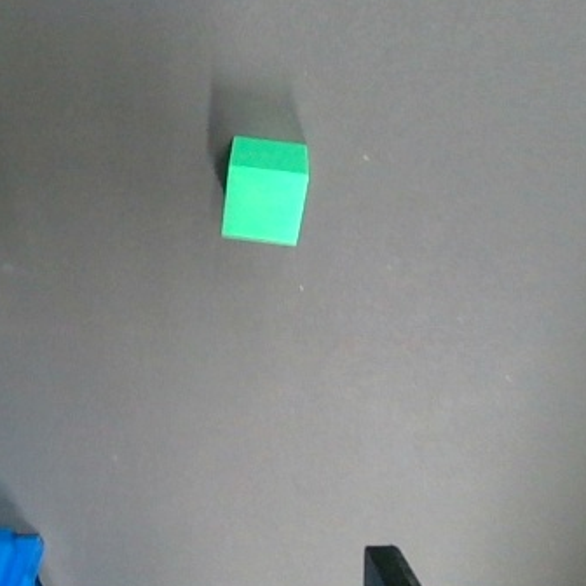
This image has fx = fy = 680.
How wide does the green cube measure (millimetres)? about 34 millimeters
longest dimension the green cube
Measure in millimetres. about 48 millimeters
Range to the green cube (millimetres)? about 293 millimeters
